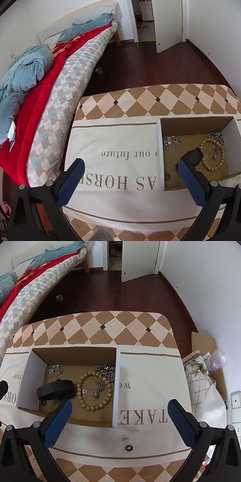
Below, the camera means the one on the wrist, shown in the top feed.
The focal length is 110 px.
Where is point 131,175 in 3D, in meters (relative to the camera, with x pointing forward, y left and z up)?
(0.214, -0.022, -0.112)

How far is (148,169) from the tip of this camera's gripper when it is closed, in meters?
0.112

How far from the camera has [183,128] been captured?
0.208 meters

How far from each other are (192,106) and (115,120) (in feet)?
0.693

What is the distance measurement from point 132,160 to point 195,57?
1.629 m

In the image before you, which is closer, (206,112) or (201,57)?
(206,112)

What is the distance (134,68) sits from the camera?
46.11 inches

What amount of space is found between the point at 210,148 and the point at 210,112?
0.106 meters

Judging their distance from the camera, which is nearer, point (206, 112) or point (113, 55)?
point (206, 112)

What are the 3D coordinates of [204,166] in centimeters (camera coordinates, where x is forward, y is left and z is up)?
(17.7, -17.5, -9.6)

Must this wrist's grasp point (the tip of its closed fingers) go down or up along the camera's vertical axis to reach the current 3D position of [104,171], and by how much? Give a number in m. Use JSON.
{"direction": "down", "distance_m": 0.070}

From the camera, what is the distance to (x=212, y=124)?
7.11 inches

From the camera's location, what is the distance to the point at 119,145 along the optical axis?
25.7 cm

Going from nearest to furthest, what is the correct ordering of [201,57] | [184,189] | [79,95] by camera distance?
1. [184,189]
2. [79,95]
3. [201,57]

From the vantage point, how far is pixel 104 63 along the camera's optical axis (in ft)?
4.568

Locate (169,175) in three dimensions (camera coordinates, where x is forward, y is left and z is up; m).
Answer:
(0.193, -0.098, -0.110)

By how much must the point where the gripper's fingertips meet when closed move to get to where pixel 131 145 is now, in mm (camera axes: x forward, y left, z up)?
(122, -11, -15)

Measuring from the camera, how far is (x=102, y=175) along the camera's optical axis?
0.227 meters

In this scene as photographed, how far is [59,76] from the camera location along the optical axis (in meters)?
0.474

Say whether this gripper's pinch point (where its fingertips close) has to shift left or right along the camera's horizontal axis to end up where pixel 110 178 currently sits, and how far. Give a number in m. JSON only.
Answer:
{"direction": "left", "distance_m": 0.035}

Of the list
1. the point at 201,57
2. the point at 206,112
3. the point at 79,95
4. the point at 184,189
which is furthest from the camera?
the point at 201,57

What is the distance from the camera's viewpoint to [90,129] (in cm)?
30.0

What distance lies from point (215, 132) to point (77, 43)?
3.751ft

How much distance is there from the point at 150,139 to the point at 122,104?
12.9 cm

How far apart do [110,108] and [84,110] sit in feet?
0.281

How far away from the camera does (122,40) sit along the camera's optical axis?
164.4 centimetres

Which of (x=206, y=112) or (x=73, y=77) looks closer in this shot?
(x=206, y=112)
